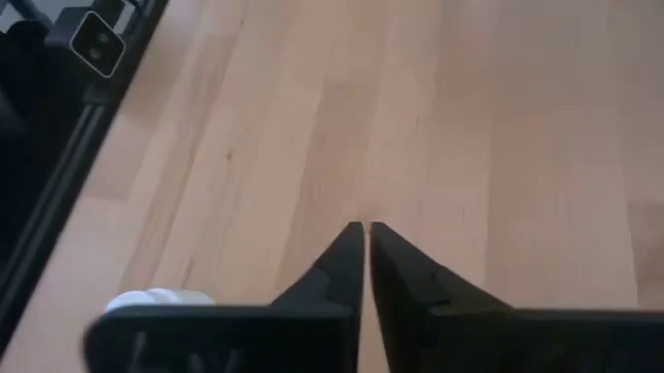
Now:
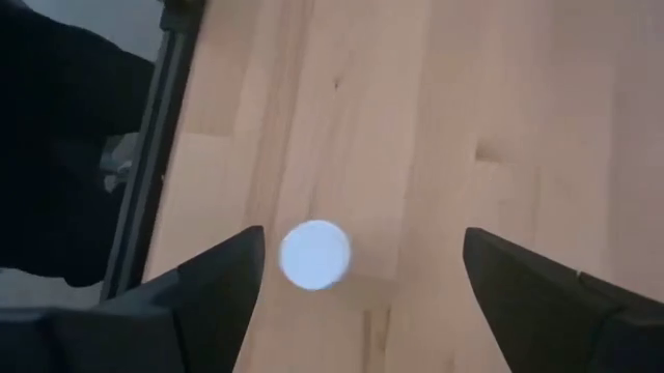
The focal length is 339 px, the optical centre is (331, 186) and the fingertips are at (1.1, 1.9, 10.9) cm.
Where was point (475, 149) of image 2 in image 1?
[355, 215]
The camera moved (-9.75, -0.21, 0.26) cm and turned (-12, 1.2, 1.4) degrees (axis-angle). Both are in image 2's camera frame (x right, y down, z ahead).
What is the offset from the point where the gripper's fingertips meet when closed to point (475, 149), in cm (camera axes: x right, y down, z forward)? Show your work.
In image 1: (355, 215)
Lens distortion: small
Corrected for the turn = (355, 215) rotated by (12, -1.2, -1.4) degrees = (348, 143)
Shift in x = 348 - 475 = -127 px
Pixels from centre = 348 - 331 = 17 px
Depth = (focal length * move right - pixels from centre * move ahead) / shift = (339 * (-9.75) - 17 * 0.26) / (-127) = (-3305.25 - 4.42) / (-127) = -3309.67 / (-127) = 26.1 cm
Right of the camera = (x - centre x) * depth / focal length = (475 - 331) * 26.1 / 339 = 11.1 cm
Down from the camera = (y - centre y) * depth / focal length = (149 - 186) * 26.1 / 339 = -2.8 cm
Offset = (right, down, depth) - fingertips = (11.1, -2.8, 26.1) - (1.1, 1.9, 10.9) = (10.0, -4.7, 15.2) cm
Is that point where the fingertips would close? no
